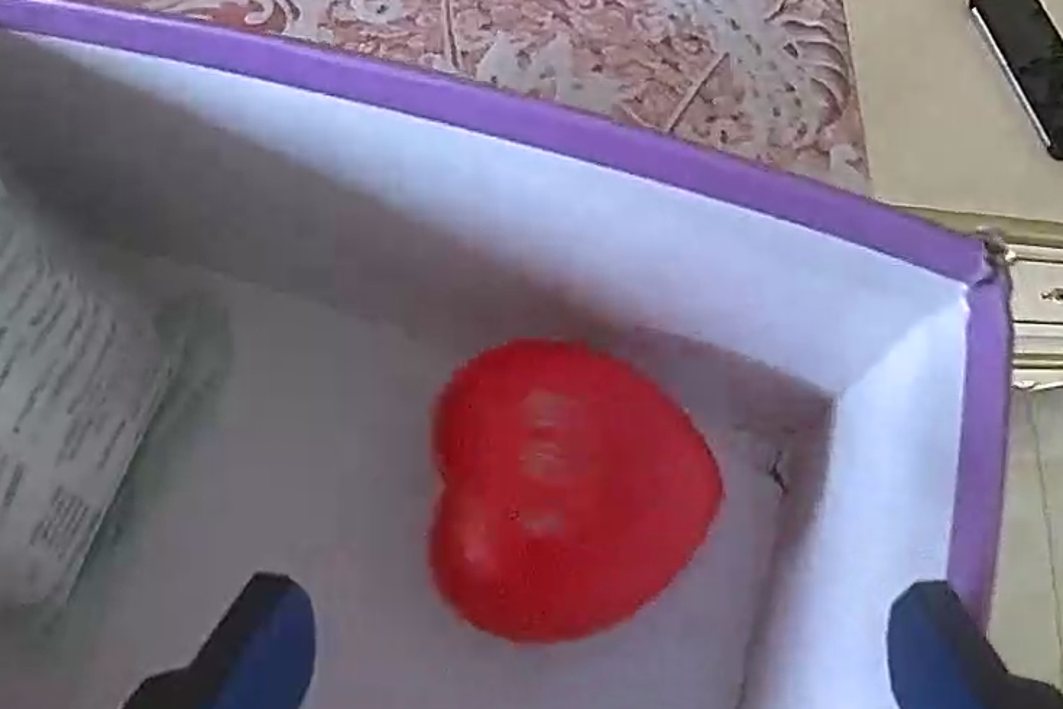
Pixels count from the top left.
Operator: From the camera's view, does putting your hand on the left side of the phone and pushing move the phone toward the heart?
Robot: no
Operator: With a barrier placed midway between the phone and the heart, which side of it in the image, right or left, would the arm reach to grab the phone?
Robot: right
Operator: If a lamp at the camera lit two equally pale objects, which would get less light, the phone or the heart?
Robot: the phone
